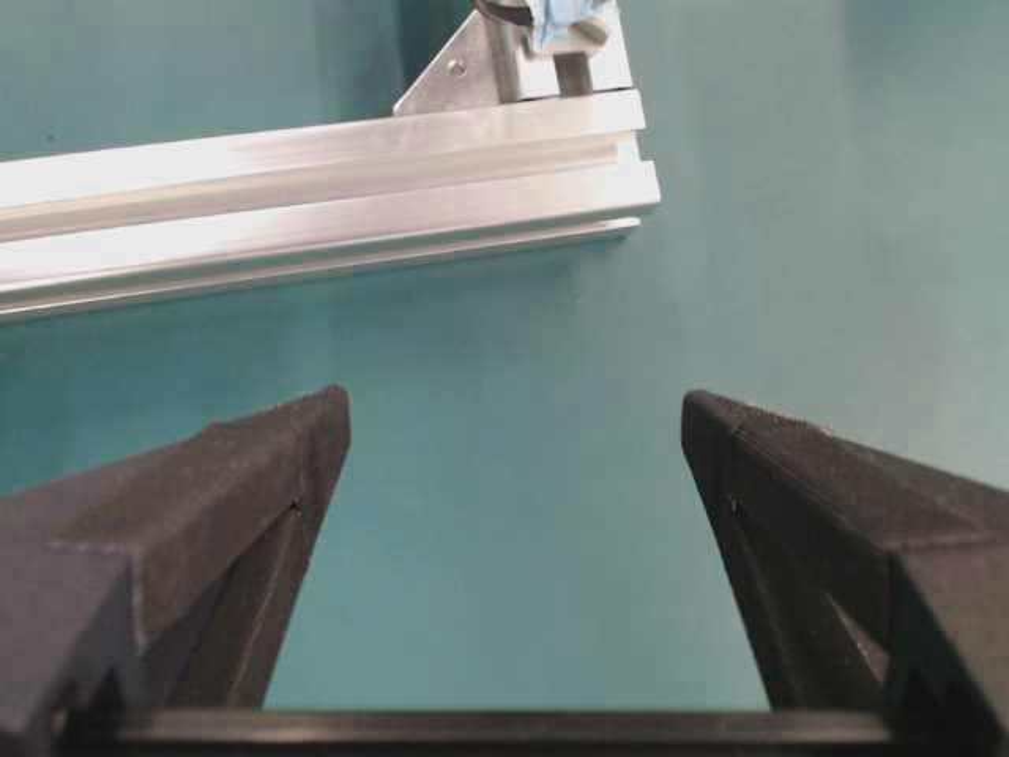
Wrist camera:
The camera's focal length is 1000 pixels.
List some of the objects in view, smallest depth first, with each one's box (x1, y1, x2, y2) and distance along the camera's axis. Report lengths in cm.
silver aluminum rail: [0, 90, 661, 320], 22.8 cm
metal bracket: [394, 3, 632, 115], 24.8 cm

